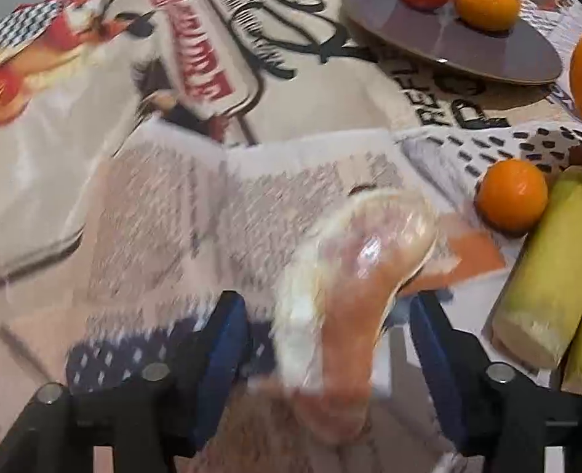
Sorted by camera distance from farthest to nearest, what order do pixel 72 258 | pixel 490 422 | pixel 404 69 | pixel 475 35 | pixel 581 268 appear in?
pixel 475 35 → pixel 404 69 → pixel 72 258 → pixel 581 268 → pixel 490 422

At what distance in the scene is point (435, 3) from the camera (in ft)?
0.892

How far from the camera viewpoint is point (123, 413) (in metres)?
0.068

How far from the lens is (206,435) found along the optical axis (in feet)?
0.248

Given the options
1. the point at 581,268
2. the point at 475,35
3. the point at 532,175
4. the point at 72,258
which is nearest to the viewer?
the point at 581,268

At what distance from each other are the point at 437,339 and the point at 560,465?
0.331ft

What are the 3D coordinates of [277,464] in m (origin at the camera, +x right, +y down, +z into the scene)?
(-0.007, 0.082, 0.118)

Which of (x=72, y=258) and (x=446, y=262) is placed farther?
(x=72, y=258)

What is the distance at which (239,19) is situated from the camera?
0.263 metres

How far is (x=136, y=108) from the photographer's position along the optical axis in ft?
0.702

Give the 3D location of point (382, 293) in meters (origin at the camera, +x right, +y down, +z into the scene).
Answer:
(0.035, 0.023, 0.145)

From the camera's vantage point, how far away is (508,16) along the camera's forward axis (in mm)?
251

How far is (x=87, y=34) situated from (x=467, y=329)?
302 millimetres

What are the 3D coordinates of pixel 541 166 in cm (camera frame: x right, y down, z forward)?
(15.3, -4.0, 19.3)

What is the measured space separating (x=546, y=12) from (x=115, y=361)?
0.500 metres

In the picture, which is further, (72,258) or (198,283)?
(72,258)

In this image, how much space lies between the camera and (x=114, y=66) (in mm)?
222

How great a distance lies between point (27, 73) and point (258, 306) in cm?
22.1

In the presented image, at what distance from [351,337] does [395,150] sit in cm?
11.5

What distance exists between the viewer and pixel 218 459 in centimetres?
12.7

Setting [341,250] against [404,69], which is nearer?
[341,250]

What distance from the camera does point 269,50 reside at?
24.1 cm

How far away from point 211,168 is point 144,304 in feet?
0.258
